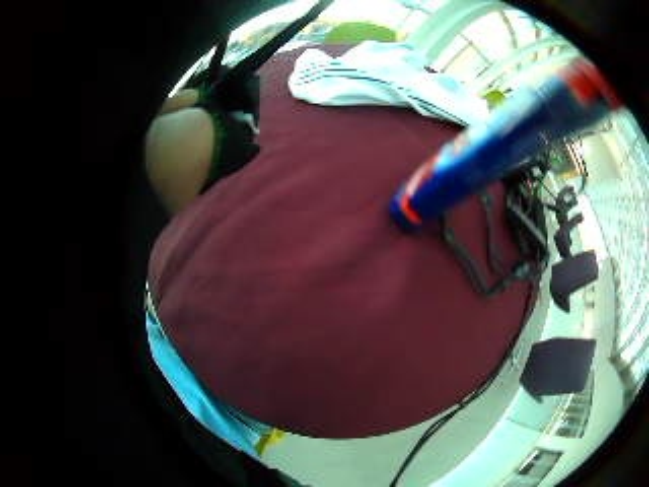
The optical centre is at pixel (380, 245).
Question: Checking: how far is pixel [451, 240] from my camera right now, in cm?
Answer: 17.0 cm.

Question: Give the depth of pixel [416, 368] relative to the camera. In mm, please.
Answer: 133 mm.

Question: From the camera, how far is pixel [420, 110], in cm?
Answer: 20.7 cm.

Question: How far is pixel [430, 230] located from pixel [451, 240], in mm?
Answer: 26 mm.

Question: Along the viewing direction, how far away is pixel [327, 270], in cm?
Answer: 12.8 cm.

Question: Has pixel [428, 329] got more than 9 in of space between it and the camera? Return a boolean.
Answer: False

